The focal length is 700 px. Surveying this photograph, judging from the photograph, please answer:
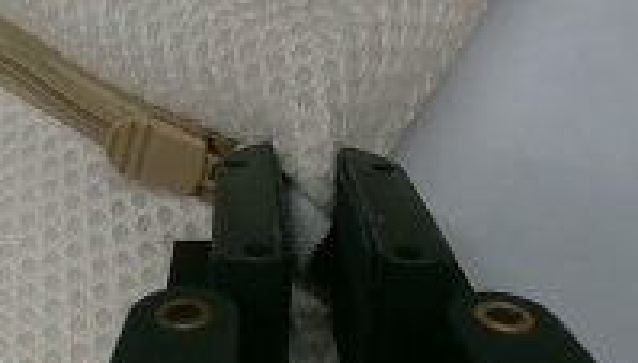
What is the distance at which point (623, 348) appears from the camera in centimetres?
11.4

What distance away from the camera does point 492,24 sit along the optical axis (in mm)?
137

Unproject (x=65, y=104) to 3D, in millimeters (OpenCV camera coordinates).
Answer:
(-48, -15, 128)

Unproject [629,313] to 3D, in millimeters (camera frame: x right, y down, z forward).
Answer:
(49, 21, 116)

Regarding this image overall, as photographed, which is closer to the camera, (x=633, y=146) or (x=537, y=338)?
(x=537, y=338)

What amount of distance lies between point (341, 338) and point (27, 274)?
0.056 m

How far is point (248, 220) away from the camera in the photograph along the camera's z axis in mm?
84

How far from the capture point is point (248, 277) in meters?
0.075

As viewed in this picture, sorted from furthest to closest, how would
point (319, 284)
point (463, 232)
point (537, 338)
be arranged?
point (463, 232)
point (319, 284)
point (537, 338)

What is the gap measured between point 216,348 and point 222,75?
5.3 cm

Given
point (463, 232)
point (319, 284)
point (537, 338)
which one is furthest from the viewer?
point (463, 232)

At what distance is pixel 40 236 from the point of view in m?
0.116

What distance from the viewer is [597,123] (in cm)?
13.1

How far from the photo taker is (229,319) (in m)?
0.068

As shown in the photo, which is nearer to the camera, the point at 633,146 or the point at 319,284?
the point at 319,284

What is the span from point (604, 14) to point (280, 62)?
75mm

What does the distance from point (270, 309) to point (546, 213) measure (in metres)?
0.065

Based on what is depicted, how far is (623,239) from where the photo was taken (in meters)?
0.121

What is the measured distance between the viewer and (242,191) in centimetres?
9.1

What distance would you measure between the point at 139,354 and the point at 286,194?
0.044 meters

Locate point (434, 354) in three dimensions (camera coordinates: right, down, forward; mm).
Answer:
(12, 18, 75)

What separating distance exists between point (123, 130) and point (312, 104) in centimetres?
3.2
